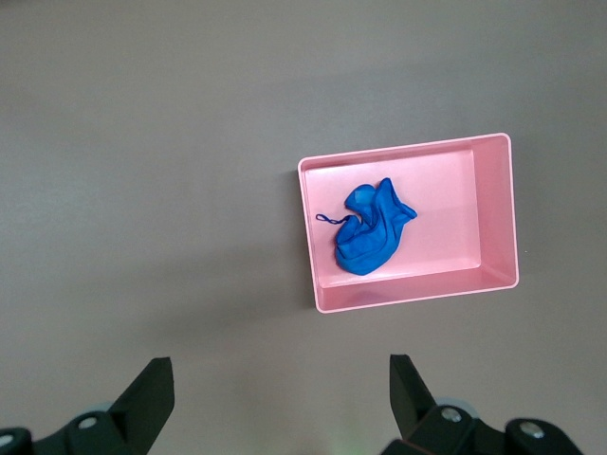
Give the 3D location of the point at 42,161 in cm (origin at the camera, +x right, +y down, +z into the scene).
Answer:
(-46.3, -11.9, 63.9)

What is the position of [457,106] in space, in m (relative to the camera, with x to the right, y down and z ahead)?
(0.263, -0.212, 0.633)

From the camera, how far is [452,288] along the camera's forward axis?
1.989 feet

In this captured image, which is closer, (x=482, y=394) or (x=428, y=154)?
(x=428, y=154)

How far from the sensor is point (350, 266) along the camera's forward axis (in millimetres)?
646

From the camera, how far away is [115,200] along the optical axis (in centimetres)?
64.9

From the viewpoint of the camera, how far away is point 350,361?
69.7 centimetres

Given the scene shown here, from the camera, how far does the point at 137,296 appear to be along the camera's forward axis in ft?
2.21

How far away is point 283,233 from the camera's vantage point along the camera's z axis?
0.66 metres

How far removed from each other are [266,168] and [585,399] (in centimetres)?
76.1

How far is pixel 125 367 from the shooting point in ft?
2.28

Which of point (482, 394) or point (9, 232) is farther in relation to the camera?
point (482, 394)

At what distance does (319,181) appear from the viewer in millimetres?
649

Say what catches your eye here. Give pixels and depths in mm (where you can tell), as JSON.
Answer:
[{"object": "pink tub", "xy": [408, 301]}, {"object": "cloth", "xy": [370, 232], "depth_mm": 630}]

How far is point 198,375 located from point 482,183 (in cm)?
62.8

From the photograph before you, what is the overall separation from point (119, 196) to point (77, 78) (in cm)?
21.0

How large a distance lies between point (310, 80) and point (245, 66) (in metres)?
0.11
